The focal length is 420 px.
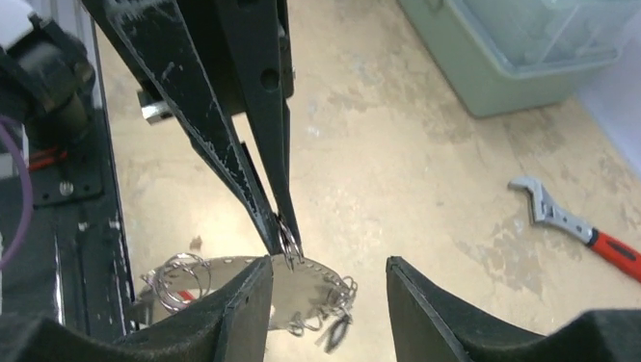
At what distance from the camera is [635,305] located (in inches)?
19.78

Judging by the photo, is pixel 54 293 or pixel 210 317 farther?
pixel 54 293

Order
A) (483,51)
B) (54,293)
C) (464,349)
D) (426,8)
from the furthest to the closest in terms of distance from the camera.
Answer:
(426,8) → (483,51) → (54,293) → (464,349)

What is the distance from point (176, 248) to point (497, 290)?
37.1 cm

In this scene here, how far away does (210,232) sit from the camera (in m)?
0.48

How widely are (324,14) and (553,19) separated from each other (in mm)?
359

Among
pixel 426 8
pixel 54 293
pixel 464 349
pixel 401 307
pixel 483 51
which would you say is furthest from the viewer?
pixel 426 8

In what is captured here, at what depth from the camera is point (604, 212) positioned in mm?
569

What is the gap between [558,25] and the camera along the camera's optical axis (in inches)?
18.65

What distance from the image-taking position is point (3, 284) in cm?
41.4

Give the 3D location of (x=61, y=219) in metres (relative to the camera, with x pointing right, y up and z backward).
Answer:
(-0.277, -0.041, -0.455)

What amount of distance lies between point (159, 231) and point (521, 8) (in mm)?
492

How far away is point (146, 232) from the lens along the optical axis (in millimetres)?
467

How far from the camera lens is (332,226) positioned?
0.50 metres

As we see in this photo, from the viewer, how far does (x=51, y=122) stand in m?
0.45

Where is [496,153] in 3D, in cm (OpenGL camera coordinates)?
(25.4, 4.0, -59.3)

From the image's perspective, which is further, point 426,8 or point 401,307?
point 426,8

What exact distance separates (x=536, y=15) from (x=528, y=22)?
0.01 meters

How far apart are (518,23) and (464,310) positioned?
1.652 ft

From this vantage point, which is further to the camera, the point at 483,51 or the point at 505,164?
the point at 505,164

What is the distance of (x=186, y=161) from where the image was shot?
518mm

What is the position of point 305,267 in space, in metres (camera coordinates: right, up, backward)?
(-0.008, -0.043, -0.211)

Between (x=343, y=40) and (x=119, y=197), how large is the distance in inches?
15.95
